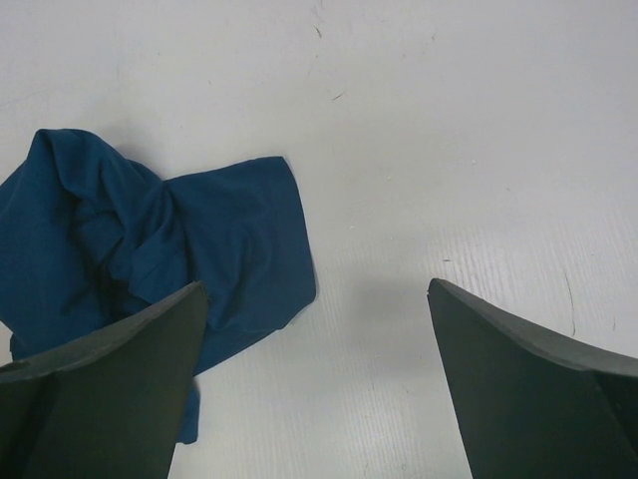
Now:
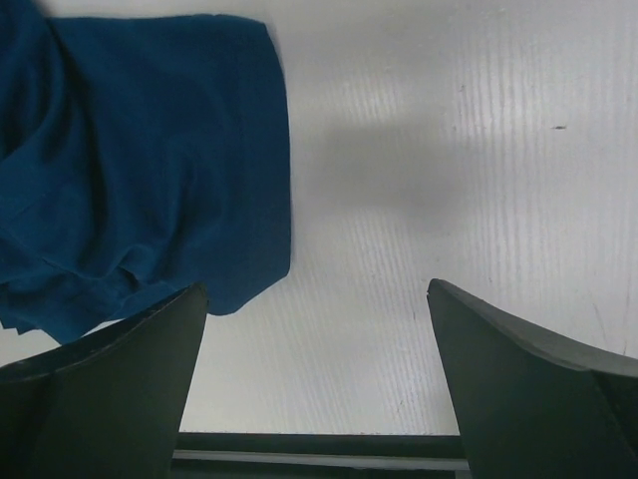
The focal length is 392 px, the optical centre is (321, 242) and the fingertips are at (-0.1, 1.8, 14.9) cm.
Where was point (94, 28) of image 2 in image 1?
[189, 179]
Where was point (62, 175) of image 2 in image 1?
[172, 249]
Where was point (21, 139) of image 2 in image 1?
[146, 238]
